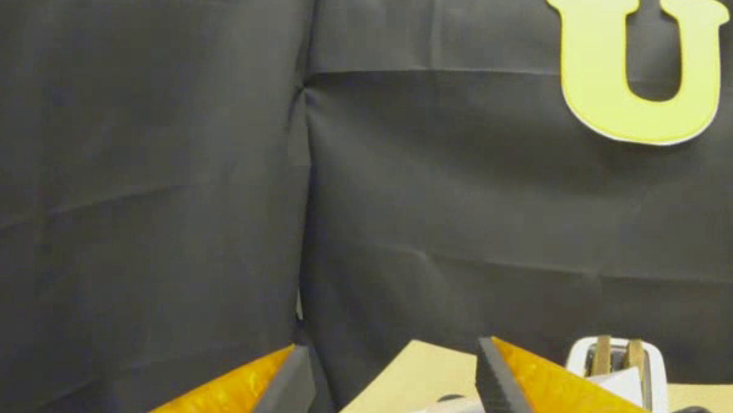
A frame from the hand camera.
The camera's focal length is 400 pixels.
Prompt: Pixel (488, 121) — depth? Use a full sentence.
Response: The camera is separated from pixel (488, 121) by 27.4 inches.

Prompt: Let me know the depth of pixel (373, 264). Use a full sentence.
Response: The z-distance from the camera to pixel (373, 264) is 35.5 inches.

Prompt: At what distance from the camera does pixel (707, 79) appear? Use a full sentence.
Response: The distance from the camera to pixel (707, 79) is 18.0 inches.

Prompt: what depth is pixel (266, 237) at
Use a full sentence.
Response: Judging by eye, pixel (266, 237) is 32.8 inches from the camera.

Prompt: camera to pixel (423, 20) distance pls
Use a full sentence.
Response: The distance from the camera to pixel (423, 20) is 27.7 inches.

